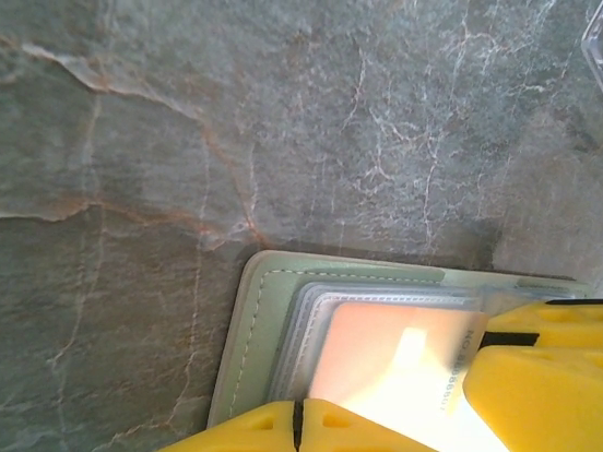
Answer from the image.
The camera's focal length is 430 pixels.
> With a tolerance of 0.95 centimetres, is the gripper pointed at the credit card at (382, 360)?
no
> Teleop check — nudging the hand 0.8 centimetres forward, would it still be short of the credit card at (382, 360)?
yes
